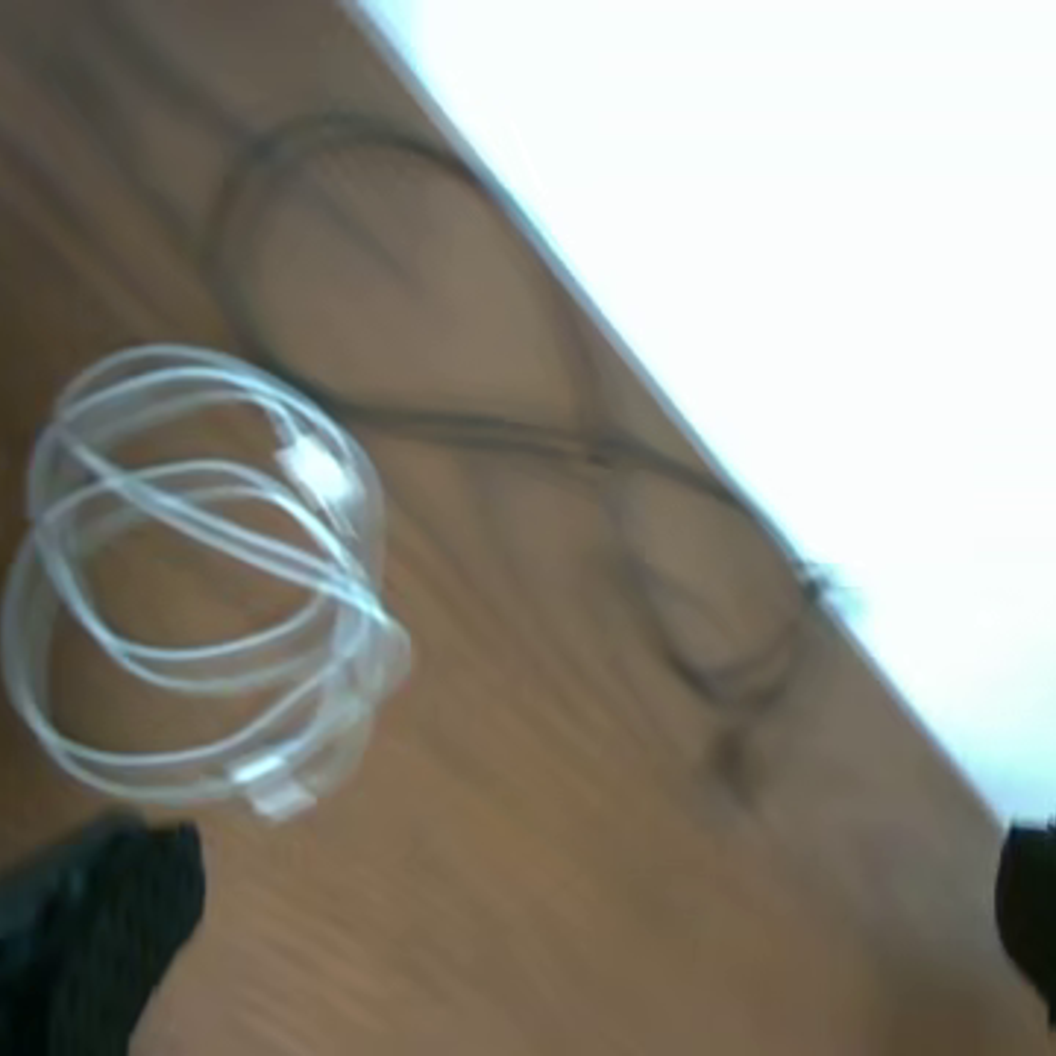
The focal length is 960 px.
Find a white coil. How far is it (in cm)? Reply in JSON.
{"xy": [327, 658], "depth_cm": 34.9}
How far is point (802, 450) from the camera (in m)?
0.477
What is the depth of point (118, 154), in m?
0.299
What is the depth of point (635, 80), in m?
0.342
